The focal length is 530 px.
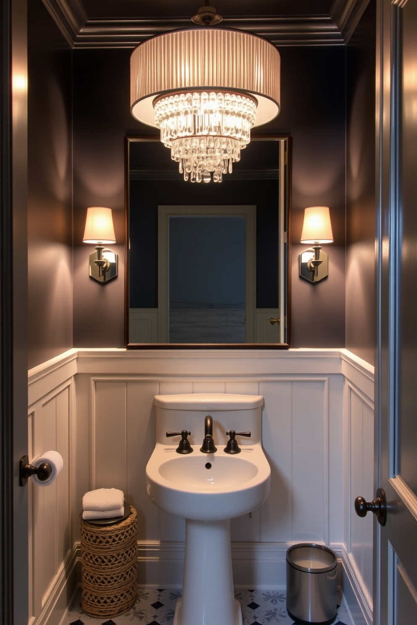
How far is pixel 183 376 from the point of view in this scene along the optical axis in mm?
2367

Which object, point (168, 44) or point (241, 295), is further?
point (241, 295)

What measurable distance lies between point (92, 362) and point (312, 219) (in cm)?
114

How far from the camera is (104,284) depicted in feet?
7.79

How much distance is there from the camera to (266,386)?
2.36 m

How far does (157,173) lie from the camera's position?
2.33m

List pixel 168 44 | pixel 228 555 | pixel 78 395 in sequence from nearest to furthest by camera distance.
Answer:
pixel 168 44
pixel 228 555
pixel 78 395

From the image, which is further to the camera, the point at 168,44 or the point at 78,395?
the point at 78,395

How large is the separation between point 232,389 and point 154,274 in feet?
2.02

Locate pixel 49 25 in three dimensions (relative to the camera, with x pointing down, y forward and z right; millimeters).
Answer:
(-1073, 1982, -593)

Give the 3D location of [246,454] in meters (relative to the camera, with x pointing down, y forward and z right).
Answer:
(0.59, 2.19, 0.16)

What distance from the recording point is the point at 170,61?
55.1 inches

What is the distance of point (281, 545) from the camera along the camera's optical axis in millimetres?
2379

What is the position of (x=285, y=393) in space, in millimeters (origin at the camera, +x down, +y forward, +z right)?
(362, 2365, 342)

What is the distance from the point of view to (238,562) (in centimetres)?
238

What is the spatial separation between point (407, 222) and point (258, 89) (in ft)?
2.31

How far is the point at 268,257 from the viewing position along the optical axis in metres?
2.35

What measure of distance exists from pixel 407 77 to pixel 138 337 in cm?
167

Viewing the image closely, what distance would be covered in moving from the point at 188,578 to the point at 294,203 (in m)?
1.59

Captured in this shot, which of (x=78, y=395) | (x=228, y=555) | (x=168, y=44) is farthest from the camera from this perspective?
(x=78, y=395)

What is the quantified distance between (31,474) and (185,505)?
0.86m

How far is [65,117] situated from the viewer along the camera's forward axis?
87.9 inches
